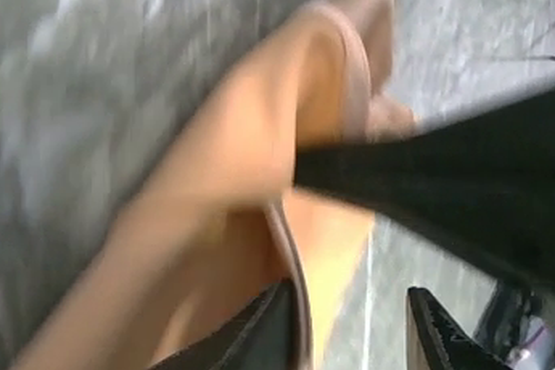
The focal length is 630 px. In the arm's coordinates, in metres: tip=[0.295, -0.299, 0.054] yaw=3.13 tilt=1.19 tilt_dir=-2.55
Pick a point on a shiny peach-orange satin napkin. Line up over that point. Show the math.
Shiny peach-orange satin napkin: at (216, 227)
Where the gripper would land: (347, 297)
Offset right in the picture ≈ -0.016 m
Offset up in the picture ≈ 0.019 m
Picture right, in the arm's axes = (cos(yaw), sin(yaw)) = (cos(3.13), sin(3.13)) = (-1.000, 0.012)
Picture up, in the arm's axes = (-sin(yaw), cos(yaw)) = (-0.012, -1.000)
Move = offset right × picture right + offset up × picture up = -0.016 × (-1.000, 0.012) + 0.019 × (-0.012, -1.000) = (0.016, -0.019) m
Goal = tip + move = (0.295, -0.299) + (0.016, -0.019) = (0.311, -0.318) m
Distance to move = √(0.016² + (-0.019)²) = 0.025 m
Lined up already (within 0.02 m)? 0.025 ≥ 0.02, so no
